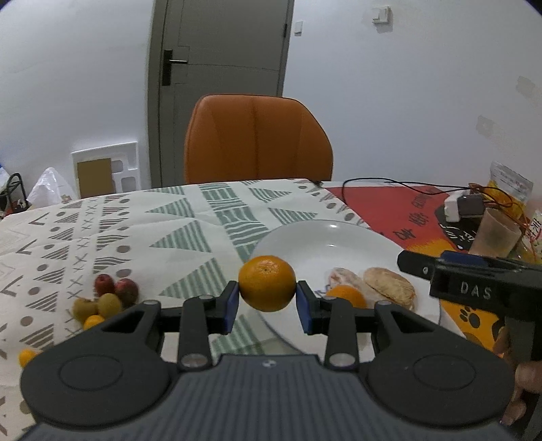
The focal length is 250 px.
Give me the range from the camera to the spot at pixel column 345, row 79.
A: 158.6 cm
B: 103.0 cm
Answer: B
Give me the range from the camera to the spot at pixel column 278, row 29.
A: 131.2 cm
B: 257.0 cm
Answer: A
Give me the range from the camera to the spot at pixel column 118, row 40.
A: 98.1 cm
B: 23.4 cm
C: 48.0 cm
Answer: A
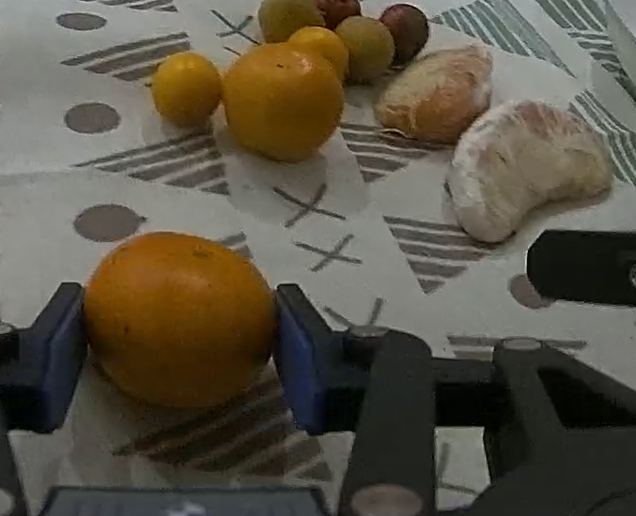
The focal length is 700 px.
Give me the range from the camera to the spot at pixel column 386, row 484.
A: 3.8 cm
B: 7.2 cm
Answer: B
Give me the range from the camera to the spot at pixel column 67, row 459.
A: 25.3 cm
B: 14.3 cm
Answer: B
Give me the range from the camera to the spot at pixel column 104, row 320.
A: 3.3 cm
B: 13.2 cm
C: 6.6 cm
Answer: B
